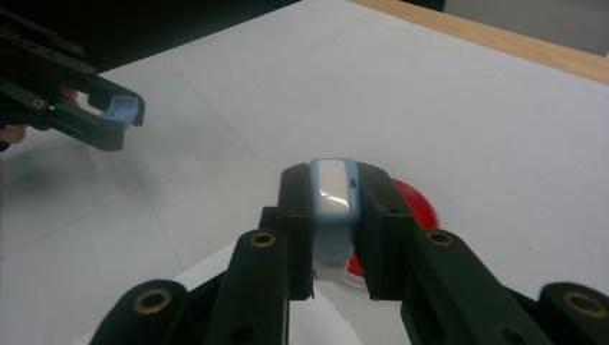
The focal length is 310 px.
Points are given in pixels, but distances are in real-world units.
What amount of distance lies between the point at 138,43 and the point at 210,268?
1.369ft

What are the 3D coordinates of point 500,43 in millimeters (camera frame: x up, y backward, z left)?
(166, -397, -254)

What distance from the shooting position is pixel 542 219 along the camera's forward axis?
0.20 metres

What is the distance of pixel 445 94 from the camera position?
30.5 cm

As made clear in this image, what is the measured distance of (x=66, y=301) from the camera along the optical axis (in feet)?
0.65

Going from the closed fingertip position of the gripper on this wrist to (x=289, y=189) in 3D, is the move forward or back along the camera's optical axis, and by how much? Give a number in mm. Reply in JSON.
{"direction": "back", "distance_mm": 24}

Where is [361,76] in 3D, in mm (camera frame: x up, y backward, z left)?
(106, -342, -64)

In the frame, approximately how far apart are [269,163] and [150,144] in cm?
12.5

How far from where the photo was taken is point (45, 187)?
0.27 m

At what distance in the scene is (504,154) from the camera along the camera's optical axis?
243 millimetres

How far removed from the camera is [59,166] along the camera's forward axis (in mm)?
291

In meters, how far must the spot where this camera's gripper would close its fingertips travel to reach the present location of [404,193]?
0.11

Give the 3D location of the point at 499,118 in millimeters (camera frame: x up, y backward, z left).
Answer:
(48, -273, -173)

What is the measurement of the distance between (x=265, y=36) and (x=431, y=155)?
0.30 metres

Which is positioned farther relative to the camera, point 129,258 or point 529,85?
point 529,85

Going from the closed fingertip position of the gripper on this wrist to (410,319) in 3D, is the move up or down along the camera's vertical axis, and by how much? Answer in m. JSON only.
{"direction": "down", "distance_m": 0.026}

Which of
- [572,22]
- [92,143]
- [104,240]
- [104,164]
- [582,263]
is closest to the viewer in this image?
[582,263]

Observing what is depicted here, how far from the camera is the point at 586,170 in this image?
0.22 m

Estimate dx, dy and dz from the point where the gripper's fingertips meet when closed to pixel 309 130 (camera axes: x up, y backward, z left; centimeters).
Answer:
(4.8, -17.8, 0.3)

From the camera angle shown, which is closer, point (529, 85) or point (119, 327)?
point (119, 327)

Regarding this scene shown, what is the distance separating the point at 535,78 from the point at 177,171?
355 mm

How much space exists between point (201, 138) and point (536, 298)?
27.8 centimetres

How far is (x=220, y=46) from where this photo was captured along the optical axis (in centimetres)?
42.7

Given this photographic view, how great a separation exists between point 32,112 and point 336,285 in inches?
8.37

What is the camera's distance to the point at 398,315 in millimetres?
171

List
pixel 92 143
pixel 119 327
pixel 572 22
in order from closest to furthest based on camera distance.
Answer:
1. pixel 119 327
2. pixel 92 143
3. pixel 572 22

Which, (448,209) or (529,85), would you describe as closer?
(448,209)
